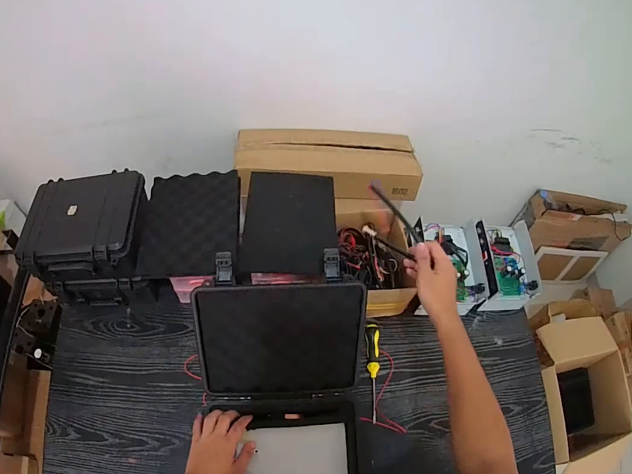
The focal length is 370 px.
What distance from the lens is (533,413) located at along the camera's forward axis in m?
0.716

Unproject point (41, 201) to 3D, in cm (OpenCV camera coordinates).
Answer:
(-58.6, -8.9, 62.7)

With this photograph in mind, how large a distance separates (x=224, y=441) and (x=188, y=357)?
238 mm

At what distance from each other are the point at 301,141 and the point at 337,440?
888 mm

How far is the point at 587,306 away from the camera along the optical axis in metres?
1.528

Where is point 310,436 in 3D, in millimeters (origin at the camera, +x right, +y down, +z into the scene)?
(-2, 352, 585)

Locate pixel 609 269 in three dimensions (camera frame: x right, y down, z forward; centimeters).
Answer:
(176.1, 14.3, 164.8)

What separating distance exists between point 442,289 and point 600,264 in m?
1.800

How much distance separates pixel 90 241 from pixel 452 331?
2.127 feet

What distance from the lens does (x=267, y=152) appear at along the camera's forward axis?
107.4 cm

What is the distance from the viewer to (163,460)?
23.02 inches

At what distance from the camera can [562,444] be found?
26.13 inches

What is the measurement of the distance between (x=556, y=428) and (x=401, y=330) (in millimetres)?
518

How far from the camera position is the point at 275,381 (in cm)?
59.2

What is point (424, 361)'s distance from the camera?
78.3 cm

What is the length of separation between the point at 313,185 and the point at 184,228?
0.291 meters

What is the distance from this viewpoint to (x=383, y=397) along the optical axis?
71.2cm

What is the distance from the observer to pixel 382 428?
0.670m
